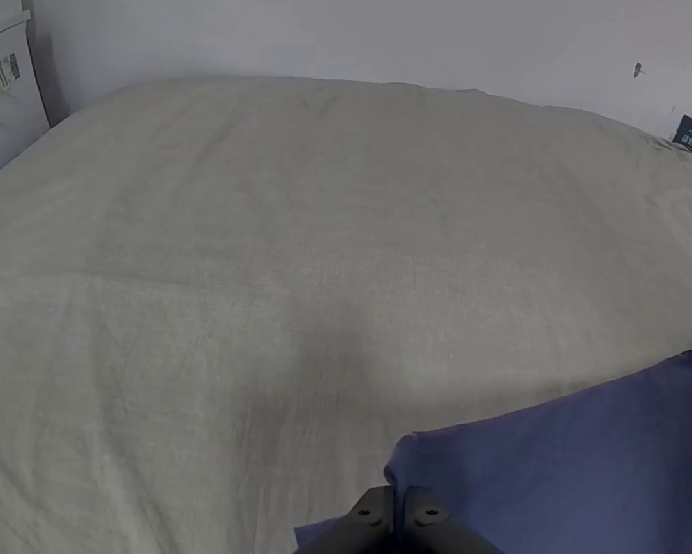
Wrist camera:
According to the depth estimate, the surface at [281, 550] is 15.0 cm from the camera.
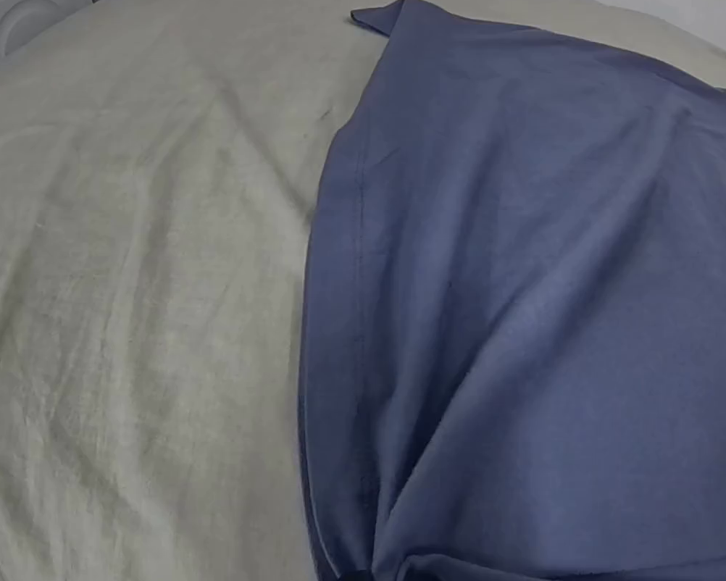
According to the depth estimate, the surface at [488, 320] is 15.4 cm from the camera.
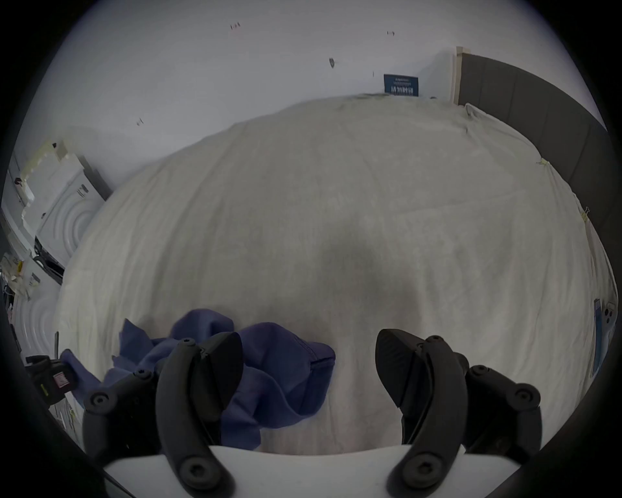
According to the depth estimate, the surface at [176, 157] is 56.7 cm from the camera.
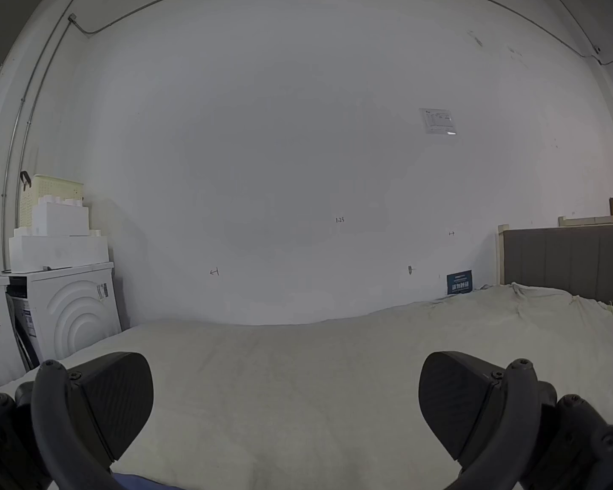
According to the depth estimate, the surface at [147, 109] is 111.7 cm from the camera.
